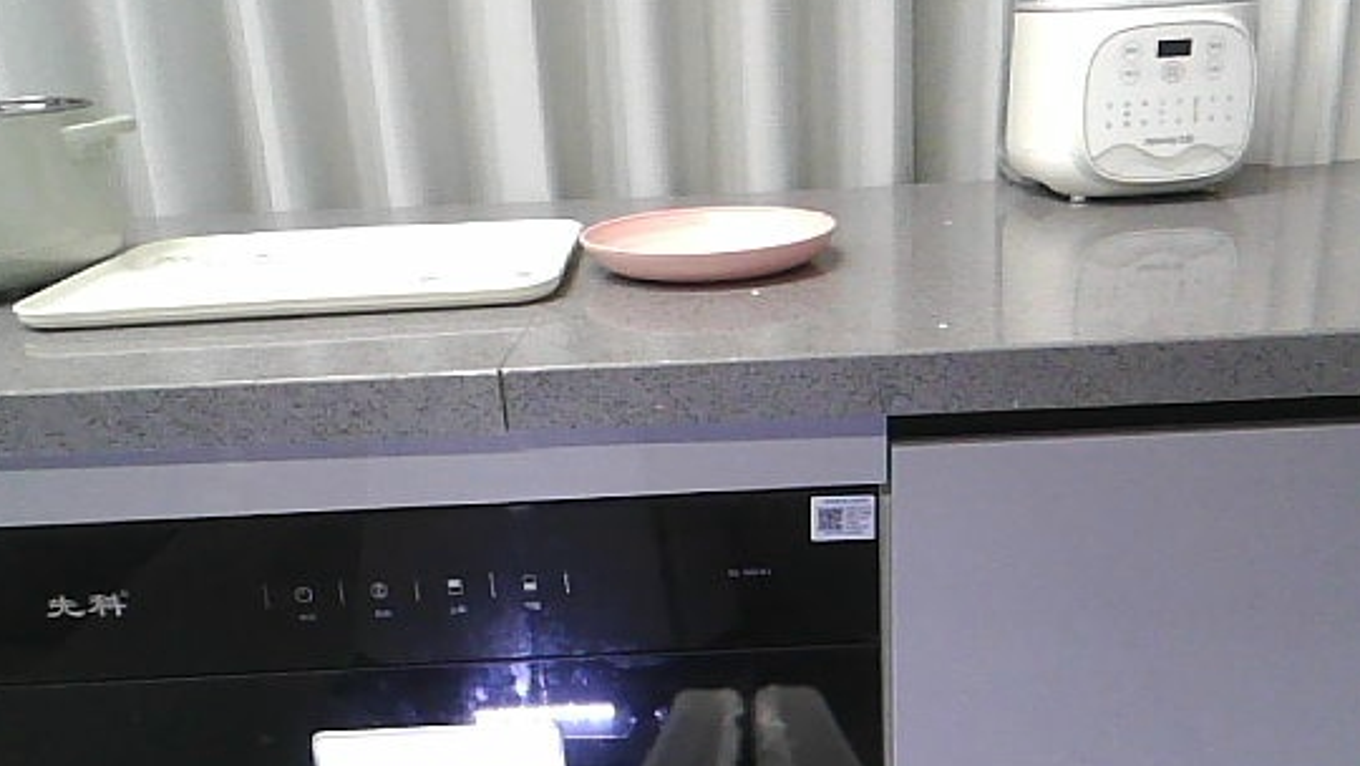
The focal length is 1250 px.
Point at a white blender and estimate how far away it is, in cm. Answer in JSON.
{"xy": [1134, 6], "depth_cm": 105.9}
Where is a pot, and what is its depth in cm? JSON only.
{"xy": [36, 207], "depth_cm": 93.4}
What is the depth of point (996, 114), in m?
1.318
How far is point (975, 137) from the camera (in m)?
1.332
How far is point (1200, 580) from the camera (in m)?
0.775
